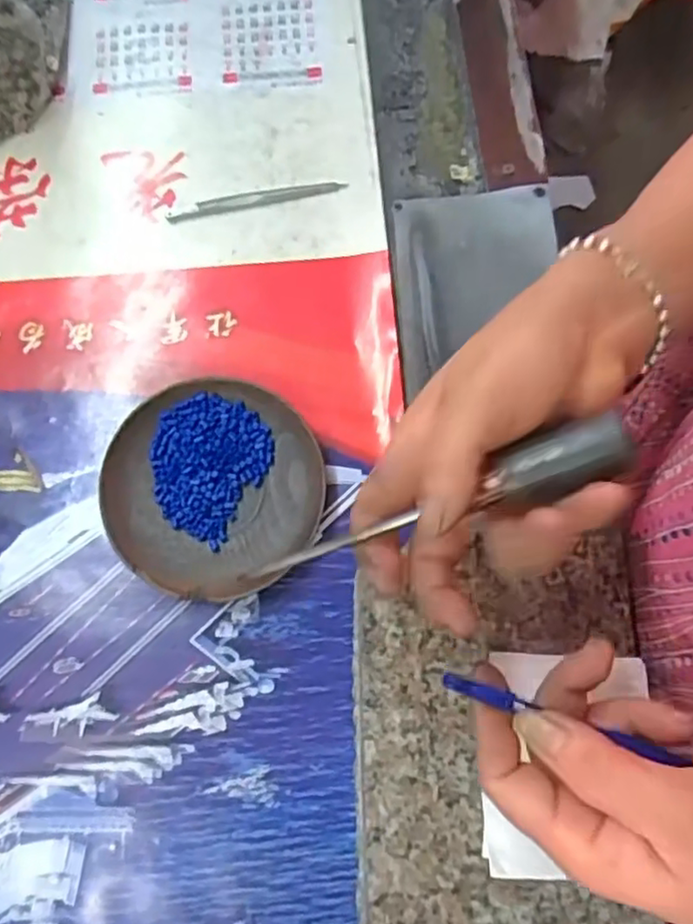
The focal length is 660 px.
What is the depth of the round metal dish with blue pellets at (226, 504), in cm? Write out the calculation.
Edges: (99, 490), (326, 490)
Real size across the view ≈ 12.1 cm
Apparent size = 326 - 99 = 227 px
Distance from the camera = focal length × real size / apparent size = 660 × 12.1 / 227 = 35.2 cm
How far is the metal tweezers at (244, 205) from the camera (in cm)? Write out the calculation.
Edges: (165, 217), (345, 183)
Real size across the view ≈ 10.9 cm
Apparent size = √((345 - 165)² + (217 - 183)²) = 183 px
Distance from the camera = focal length × real size / apparent size = 660 × 10.9 / 183 = 39.3 cm
